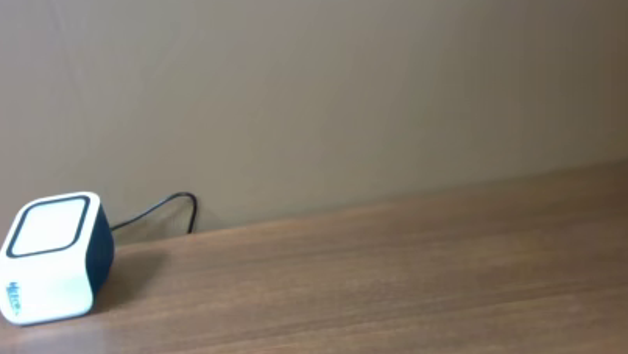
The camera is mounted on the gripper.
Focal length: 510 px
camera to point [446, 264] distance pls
About 48.2 centimetres.

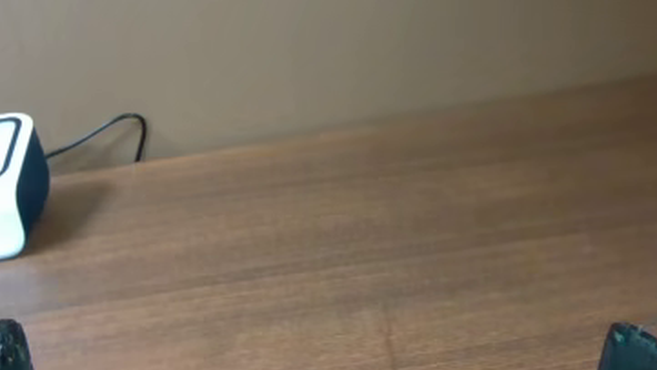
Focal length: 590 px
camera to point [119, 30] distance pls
About 57.6 centimetres.

